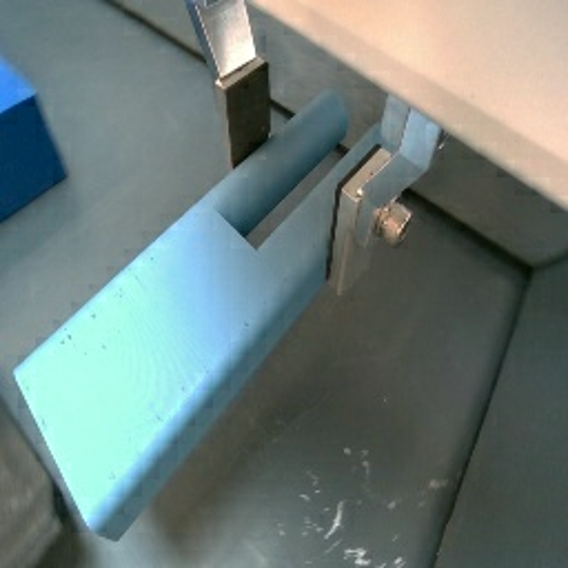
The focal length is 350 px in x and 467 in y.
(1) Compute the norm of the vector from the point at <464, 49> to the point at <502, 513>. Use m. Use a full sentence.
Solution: The point at <464, 49> and the point at <502, 513> sit about 0.145 metres from each other.
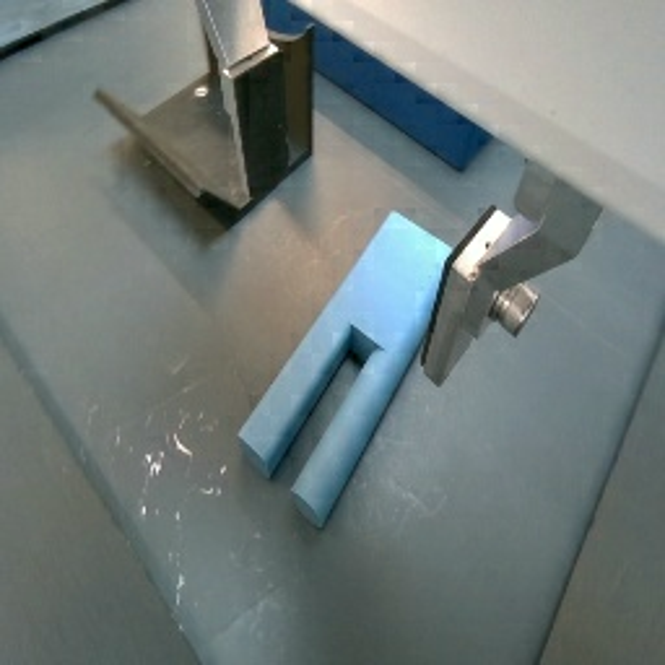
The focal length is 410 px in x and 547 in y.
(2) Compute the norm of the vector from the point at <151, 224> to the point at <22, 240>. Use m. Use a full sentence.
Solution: The point at <151, 224> and the point at <22, 240> sit about 0.086 metres from each other.
